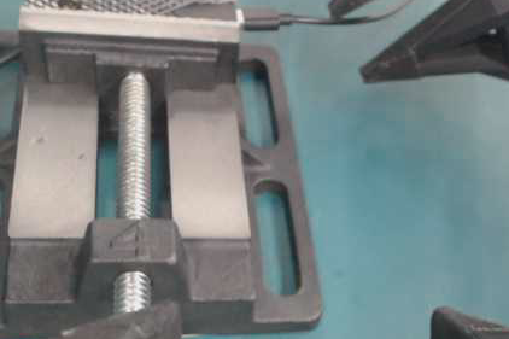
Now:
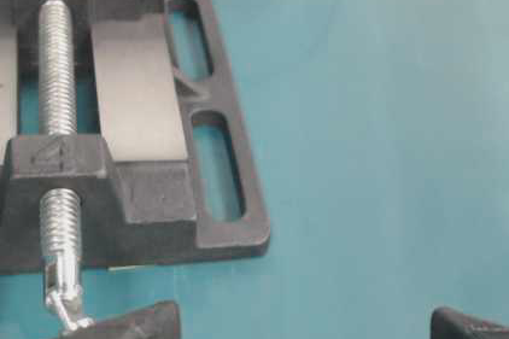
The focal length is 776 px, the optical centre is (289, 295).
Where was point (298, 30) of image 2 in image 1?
[361, 97]
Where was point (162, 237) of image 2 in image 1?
[222, 312]
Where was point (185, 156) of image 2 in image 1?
[247, 234]
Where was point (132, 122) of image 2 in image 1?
[200, 198]
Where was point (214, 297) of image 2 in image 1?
out of view
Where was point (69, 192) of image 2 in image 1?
[141, 275]
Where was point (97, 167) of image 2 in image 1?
[168, 253]
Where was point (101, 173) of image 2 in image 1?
[172, 259]
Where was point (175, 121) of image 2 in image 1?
[240, 198]
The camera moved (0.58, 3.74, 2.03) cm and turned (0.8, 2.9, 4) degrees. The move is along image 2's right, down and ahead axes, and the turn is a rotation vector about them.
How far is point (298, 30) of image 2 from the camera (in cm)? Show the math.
Match in image 1: (361, 97)
Lens distortion: small
Corrected for the turn = (361, 97) rotated by (-0.8, -2.9, -4) degrees = (308, 106)
Shift in y = 106 - 30 = 76 px
Pixels from centre = 106 - 295 = -189 px
Depth = (focal length · move down - pixels from centre · move ahead) / shift = (776 · 3.74 - (-189) · 2.03) / 76 = (2902.24 - (-383.67)) / 76 = 3285.91 / 76 = 43.2 cm
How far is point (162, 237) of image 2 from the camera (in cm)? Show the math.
Match in image 1: (222, 312)
Lens distortion: small
Corrected for the turn = (222, 312) rotated by (-0.8, -2.9, -4) degrees = (184, 329)
Shift in y = 329 - 237 = 92 px
Pixels from centre = 329 - 295 = 34 px
Depth = (focal length · move down - pixels from centre · move ahead) / shift = (776 · 3.74 - 34 · 2.03) / 92 = (2902.24 - 69.02) / 92 = 2833.22 / 92 = 30.8 cm
